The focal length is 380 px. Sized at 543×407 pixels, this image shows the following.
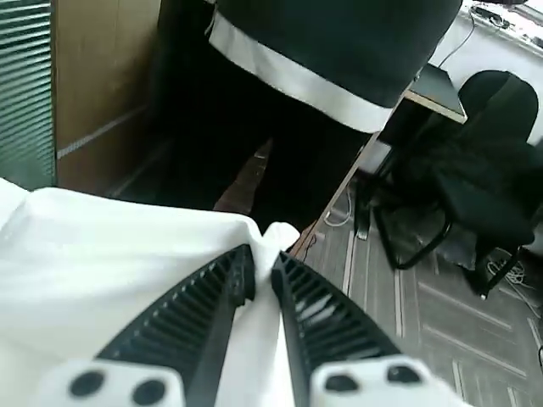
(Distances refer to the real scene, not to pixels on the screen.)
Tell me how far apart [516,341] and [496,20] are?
1.268 m

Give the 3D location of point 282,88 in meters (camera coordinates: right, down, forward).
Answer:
(0.005, -0.173, 0.574)

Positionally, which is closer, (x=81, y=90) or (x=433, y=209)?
(x=81, y=90)

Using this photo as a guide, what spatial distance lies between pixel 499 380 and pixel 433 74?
3.779 feet

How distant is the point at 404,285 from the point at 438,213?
36.4 centimetres

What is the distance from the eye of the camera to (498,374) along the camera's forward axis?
4.585 ft

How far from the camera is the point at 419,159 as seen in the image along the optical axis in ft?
5.409

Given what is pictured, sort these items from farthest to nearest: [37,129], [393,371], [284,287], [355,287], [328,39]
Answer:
[355,287] → [37,129] → [328,39] → [284,287] → [393,371]

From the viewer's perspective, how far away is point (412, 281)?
1621mm

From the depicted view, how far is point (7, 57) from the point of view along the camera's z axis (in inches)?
37.33

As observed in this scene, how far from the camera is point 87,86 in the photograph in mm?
1310

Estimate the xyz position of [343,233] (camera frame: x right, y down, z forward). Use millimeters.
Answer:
(282, 133, 1698)

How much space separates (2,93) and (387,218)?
1.556 metres

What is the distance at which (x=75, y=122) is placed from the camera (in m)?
1.338

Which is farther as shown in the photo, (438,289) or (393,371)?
(438,289)

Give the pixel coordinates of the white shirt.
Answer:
(103, 264)

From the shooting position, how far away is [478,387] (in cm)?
131.9

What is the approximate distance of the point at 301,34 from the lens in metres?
0.515
